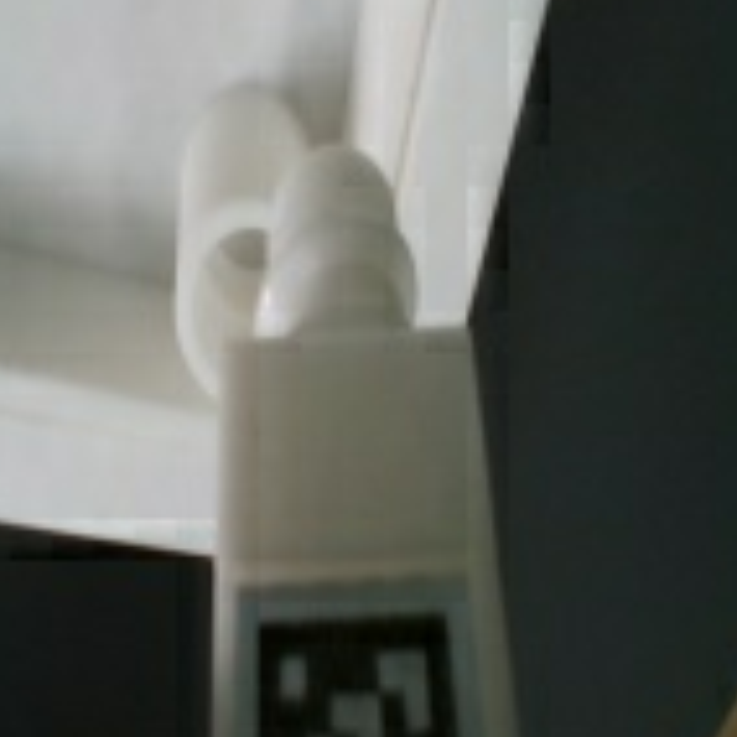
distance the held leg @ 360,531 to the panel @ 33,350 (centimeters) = 12
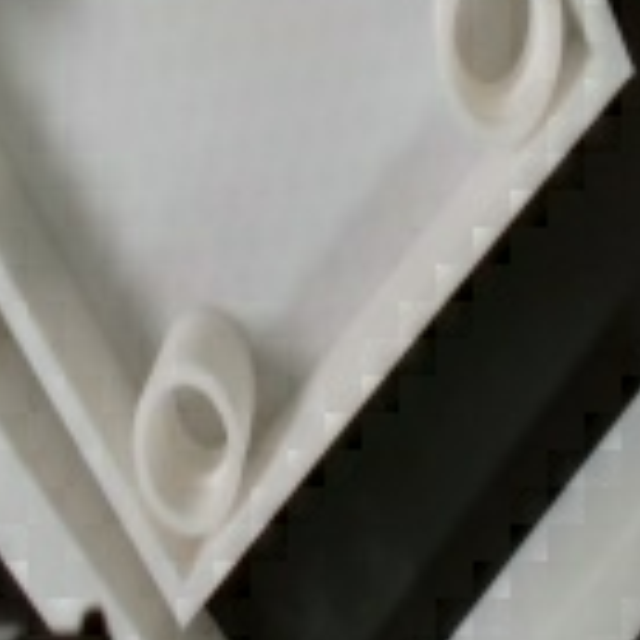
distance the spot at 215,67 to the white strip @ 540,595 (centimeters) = 14
